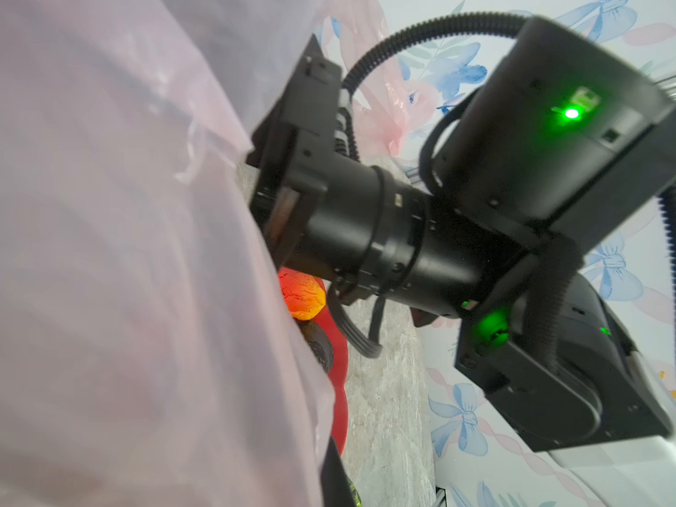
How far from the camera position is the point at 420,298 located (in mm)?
144

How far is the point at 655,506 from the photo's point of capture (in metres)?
0.169

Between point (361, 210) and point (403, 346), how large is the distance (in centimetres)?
57.9

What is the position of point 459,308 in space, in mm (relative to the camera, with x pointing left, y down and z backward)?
(-55, 24, -147)

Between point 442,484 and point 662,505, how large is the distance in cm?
67.5

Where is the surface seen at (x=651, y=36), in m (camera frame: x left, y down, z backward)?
(-0.504, -0.325, -0.557)

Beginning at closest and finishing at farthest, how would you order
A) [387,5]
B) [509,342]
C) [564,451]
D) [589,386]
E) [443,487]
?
1. [509,342]
2. [589,386]
3. [564,451]
4. [387,5]
5. [443,487]

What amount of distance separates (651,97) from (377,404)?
1.651ft

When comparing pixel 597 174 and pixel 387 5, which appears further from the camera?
pixel 387 5

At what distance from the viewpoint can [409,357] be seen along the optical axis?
0.659 meters

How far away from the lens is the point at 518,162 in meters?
0.108

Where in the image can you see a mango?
[300,294]

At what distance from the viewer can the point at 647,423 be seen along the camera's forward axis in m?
0.144

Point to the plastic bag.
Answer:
(73, 274)

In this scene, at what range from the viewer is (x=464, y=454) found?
0.707 metres

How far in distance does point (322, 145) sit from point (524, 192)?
71 millimetres

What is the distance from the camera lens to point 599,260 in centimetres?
65.5

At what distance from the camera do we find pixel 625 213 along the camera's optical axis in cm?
11.1

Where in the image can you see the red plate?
(340, 376)

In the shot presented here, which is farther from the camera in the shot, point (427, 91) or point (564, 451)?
point (427, 91)
